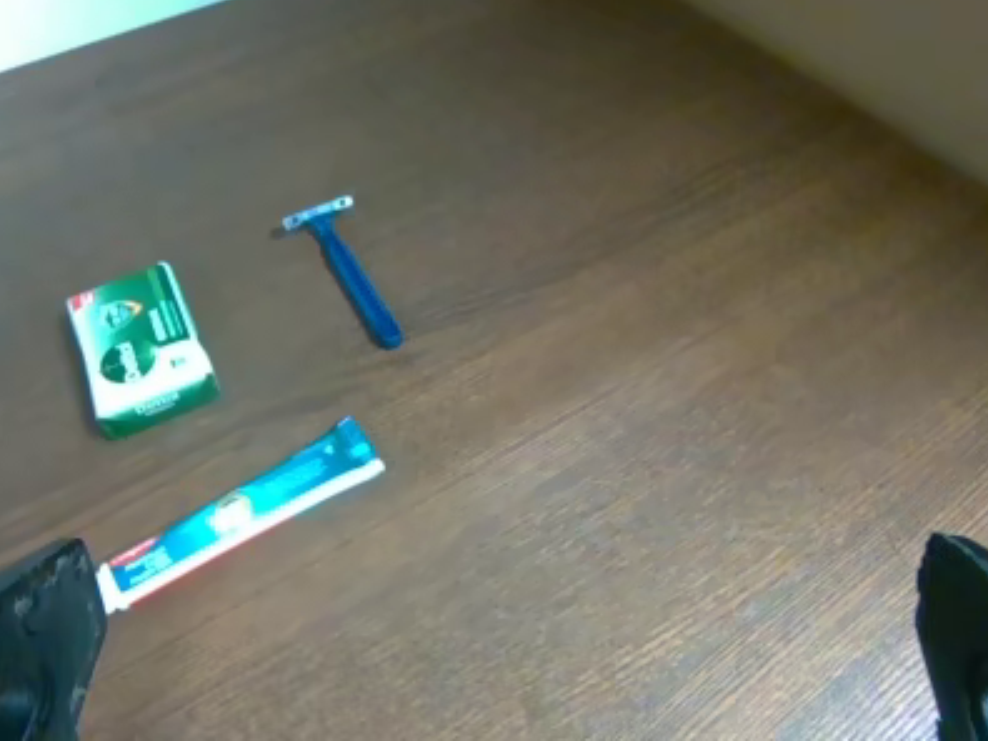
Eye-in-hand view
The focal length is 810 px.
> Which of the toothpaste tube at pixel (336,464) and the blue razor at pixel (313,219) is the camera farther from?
the blue razor
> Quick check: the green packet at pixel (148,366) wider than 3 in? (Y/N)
N
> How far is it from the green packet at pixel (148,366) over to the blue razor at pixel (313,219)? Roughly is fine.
6 in
